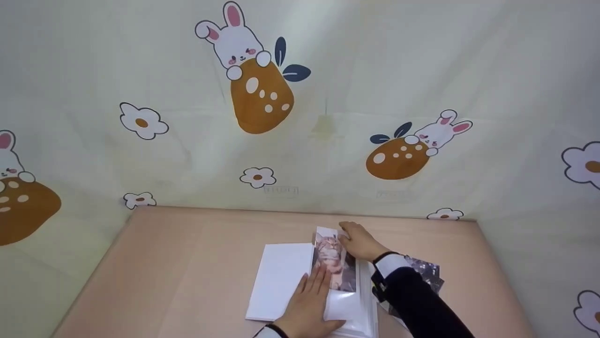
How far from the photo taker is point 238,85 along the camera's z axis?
0.42 m

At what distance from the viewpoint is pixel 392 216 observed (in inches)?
27.84

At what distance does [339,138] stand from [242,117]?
195 millimetres

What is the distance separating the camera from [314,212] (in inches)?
28.21

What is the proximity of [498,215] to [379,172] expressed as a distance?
322 millimetres

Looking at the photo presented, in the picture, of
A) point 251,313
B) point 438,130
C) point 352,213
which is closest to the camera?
point 438,130

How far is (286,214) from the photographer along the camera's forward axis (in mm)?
714

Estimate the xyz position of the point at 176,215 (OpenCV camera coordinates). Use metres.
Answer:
(-0.362, 0.135, 0.697)

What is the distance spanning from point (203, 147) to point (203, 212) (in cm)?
24.7

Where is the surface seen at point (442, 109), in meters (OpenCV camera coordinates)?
(0.245, -0.102, 0.433)

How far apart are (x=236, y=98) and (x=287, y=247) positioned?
0.39 meters

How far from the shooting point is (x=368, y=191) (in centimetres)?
62.9

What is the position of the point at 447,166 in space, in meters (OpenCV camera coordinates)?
(0.316, -0.001, 0.539)

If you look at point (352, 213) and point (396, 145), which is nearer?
point (396, 145)

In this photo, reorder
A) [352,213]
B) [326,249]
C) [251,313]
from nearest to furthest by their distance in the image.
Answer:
[251,313], [326,249], [352,213]

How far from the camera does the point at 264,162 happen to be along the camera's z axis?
1.851 feet

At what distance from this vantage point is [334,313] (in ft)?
1.61

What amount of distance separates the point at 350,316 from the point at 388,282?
127 mm

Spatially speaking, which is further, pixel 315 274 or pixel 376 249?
pixel 315 274

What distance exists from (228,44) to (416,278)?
0.49 metres

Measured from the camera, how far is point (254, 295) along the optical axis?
0.55 meters

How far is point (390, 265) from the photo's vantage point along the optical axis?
44.7 centimetres

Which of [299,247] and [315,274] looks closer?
[315,274]
